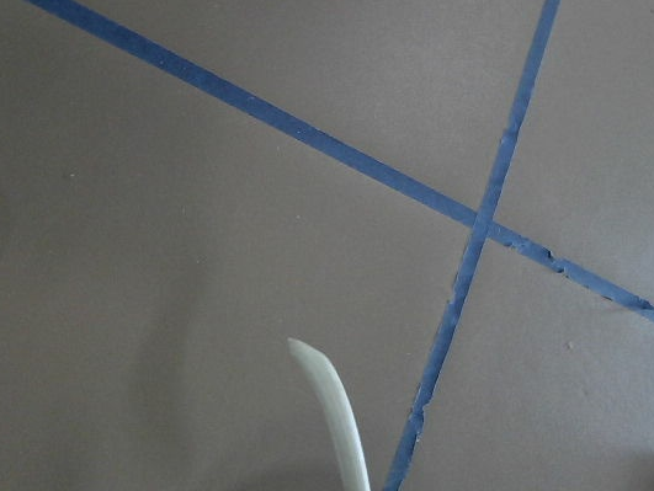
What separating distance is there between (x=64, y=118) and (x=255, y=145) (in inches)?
3.30

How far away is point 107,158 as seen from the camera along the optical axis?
9.87 inches

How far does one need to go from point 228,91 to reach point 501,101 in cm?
15.6

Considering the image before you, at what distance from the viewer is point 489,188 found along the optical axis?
1.046 ft

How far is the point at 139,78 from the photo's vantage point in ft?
0.84

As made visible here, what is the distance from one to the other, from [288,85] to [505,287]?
0.16 metres

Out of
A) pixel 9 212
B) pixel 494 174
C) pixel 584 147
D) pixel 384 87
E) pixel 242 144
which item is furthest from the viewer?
pixel 584 147

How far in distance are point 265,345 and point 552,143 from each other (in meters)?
0.20

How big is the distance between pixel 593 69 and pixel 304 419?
0.27 metres

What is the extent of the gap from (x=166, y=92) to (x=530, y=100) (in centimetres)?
20.5

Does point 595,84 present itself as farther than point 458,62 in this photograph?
Yes

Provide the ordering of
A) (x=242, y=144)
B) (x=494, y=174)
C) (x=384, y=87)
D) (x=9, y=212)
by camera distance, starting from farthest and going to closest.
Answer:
(x=494, y=174) > (x=384, y=87) > (x=242, y=144) > (x=9, y=212)

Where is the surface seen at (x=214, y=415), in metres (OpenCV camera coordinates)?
(-0.051, 0.077, 0.260)

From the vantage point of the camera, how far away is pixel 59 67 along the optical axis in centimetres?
24.6

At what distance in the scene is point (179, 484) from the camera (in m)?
0.25

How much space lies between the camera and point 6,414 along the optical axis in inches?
9.11

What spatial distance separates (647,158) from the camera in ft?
1.19

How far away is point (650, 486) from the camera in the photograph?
348 mm

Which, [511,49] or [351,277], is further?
[511,49]

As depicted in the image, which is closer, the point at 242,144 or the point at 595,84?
the point at 242,144

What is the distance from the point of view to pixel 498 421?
0.31 meters

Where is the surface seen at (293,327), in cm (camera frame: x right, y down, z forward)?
(-1.6, 4.0, 27.5)

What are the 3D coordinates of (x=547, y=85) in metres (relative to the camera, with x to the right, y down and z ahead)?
(0.130, -0.095, 0.338)
